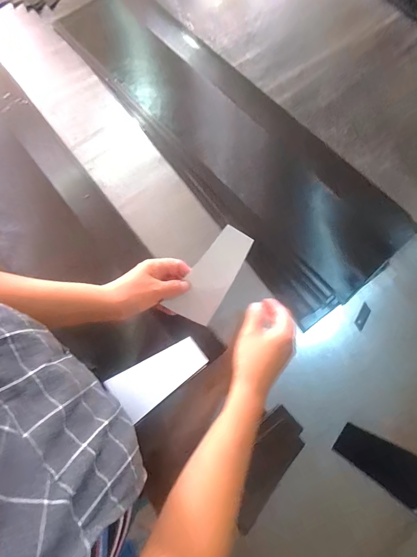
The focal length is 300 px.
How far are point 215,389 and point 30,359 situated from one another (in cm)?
29.5

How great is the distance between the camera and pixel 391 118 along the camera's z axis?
0.610m

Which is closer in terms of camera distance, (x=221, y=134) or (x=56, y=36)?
(x=221, y=134)

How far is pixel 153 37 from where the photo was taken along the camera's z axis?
0.657 m

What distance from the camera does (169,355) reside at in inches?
18.96

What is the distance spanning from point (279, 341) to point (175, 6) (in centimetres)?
83.0

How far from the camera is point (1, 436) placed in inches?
7.90

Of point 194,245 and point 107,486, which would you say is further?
point 194,245

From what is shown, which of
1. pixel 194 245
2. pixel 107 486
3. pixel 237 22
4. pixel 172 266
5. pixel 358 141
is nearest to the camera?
pixel 107 486

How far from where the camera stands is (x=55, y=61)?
29.02 inches

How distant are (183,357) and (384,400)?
33.2cm

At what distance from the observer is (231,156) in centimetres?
56.9

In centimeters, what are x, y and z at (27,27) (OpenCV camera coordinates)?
(-42.4, -58.6, 68.9)

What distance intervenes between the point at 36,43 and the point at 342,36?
2.371 ft

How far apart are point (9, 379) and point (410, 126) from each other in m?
0.781

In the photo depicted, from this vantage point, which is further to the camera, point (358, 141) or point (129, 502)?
point (358, 141)

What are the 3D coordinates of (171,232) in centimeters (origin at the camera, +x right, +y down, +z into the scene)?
(-6.8, -8.5, 54.9)

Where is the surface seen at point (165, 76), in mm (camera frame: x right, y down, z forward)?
(-93, -434, 634)

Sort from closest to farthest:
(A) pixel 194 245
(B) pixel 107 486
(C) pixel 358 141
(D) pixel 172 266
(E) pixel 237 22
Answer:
(B) pixel 107 486 < (D) pixel 172 266 < (A) pixel 194 245 < (C) pixel 358 141 < (E) pixel 237 22

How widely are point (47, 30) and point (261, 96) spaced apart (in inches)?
21.11

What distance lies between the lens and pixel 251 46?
67.1cm

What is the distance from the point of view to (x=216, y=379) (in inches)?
18.84

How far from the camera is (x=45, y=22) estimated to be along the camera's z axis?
697mm
